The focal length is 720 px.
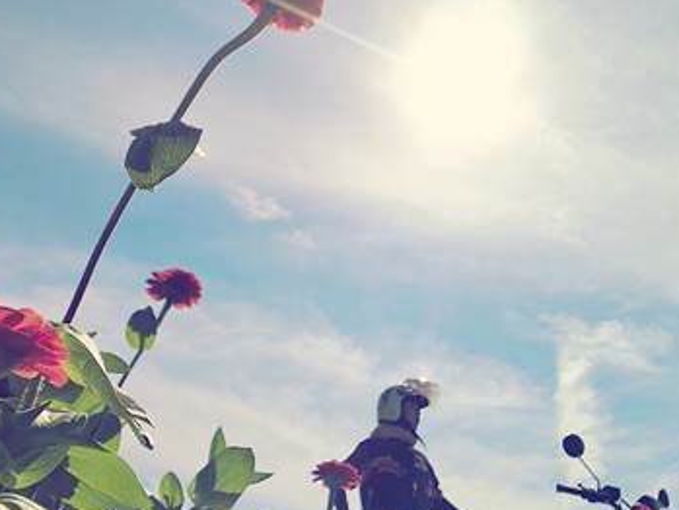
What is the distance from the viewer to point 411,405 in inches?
288

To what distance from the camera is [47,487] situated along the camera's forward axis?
4.65 ft

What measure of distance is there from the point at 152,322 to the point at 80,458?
0.72 m

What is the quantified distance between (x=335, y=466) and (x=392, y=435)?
165 inches

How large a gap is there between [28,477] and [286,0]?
45.1 inches

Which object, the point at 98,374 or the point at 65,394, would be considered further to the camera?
the point at 65,394

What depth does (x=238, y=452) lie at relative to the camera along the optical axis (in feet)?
5.44

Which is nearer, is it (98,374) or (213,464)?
(98,374)

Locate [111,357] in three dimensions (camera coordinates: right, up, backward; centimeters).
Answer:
(-57, -26, -186)

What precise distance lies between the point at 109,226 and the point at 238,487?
2.13ft

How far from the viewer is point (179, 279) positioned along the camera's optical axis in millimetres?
2447

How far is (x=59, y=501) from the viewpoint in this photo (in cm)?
148

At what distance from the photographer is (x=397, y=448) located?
6918 millimetres

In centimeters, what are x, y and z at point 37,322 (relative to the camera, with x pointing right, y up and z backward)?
(-37, -8, -91)

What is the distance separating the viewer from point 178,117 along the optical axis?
1483 millimetres

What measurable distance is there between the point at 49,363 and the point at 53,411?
648mm

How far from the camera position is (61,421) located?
56.7 inches

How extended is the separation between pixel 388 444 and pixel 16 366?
6.34m

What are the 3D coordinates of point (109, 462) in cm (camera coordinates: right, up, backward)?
(-42, -38, -134)

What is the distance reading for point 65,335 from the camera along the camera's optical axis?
4.03ft
